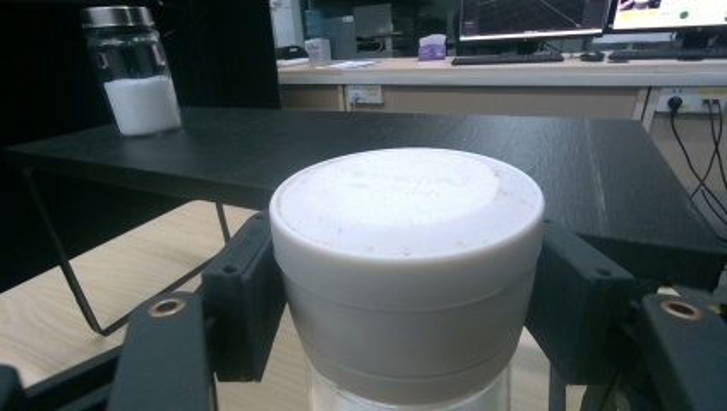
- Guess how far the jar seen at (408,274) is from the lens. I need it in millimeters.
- 57 mm.
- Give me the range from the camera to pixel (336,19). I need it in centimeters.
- 414.5 cm.
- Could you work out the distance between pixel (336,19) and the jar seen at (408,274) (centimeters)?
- 459.9 cm.
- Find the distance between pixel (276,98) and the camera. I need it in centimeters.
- 150.8 cm.
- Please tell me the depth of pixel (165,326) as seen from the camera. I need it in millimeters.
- 61 mm.
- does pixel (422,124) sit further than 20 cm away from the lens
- Yep.
